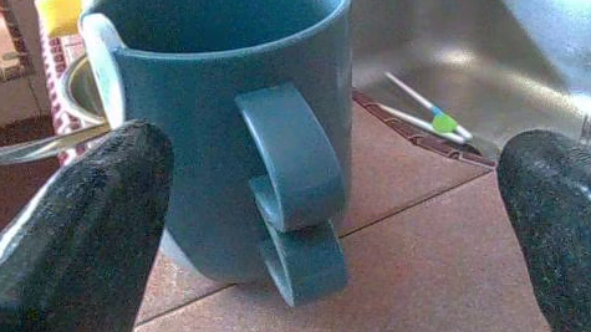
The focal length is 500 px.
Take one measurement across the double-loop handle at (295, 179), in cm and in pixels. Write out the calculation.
Real size ~ 5.4 cm
Edge pixels: (280, 85), (316, 299)
Size in the image = sqrt((316 - 280)**2 + (299 - 85)**2) = 217 px
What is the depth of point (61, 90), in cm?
26.0
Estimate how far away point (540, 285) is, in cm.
8.1
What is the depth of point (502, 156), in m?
0.094
